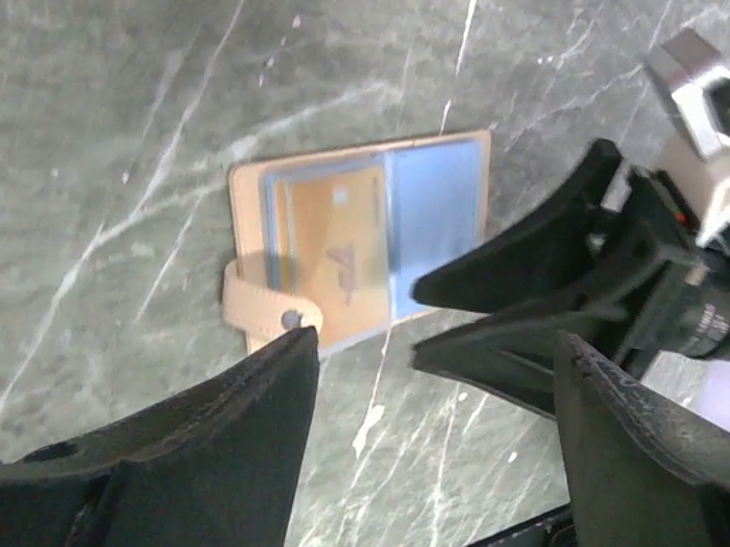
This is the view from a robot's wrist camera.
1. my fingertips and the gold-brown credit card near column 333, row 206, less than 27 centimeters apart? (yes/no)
yes
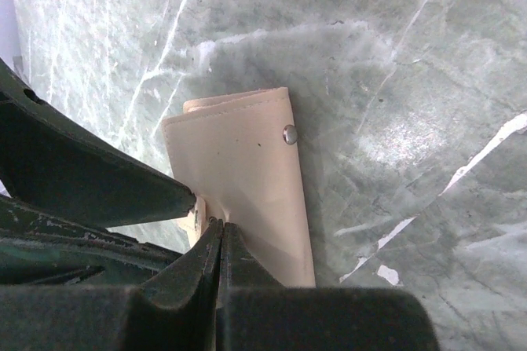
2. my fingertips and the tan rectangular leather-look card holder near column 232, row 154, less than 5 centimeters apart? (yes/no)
yes
